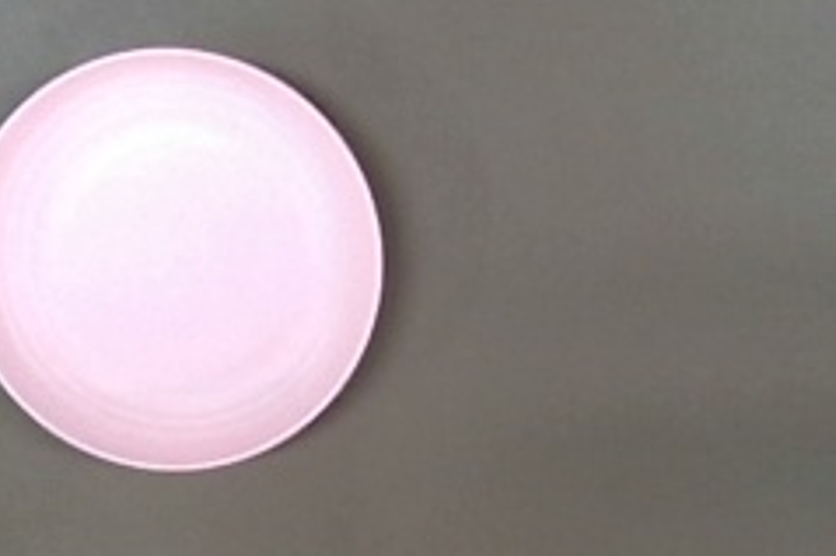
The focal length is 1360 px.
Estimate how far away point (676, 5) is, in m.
0.649
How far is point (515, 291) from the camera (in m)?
0.665
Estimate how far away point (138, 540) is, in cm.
67.7
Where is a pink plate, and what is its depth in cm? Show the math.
Position in the image: (173, 271)
Edge pixels: (169, 50), (169, 470)
Apparent size = 470 − 50 = 420 px
Actual size ≈ 20.2 cm
Distance = focal length × actual size / apparent size = 1360 × 20.2 / 420 = 65.4 cm
